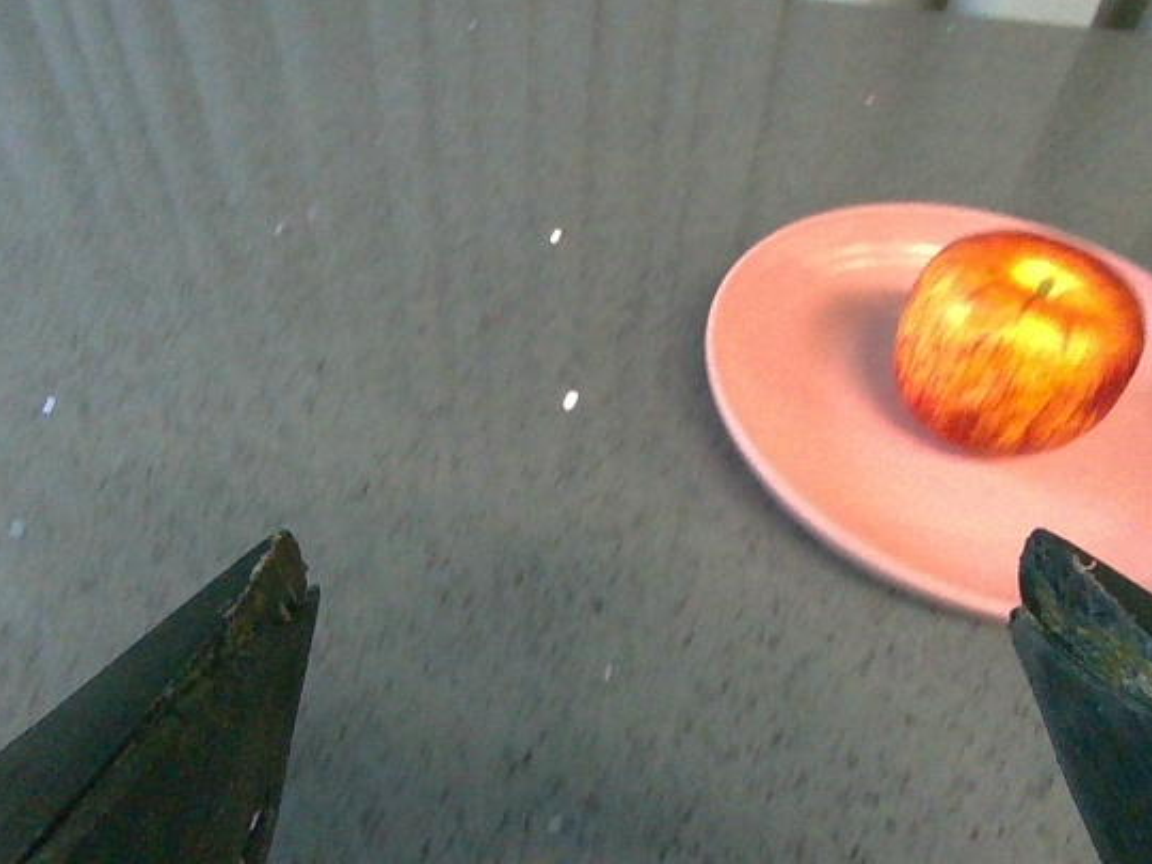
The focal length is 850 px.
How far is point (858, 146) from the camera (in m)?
0.46
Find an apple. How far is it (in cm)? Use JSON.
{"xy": [1020, 342], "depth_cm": 24.8}
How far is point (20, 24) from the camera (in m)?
0.57
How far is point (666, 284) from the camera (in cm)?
36.7
